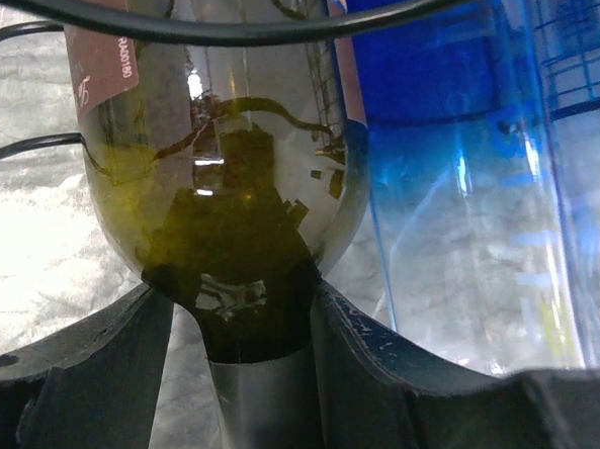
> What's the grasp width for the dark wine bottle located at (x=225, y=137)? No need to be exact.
3 in
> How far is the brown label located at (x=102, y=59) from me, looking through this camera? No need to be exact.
4 in
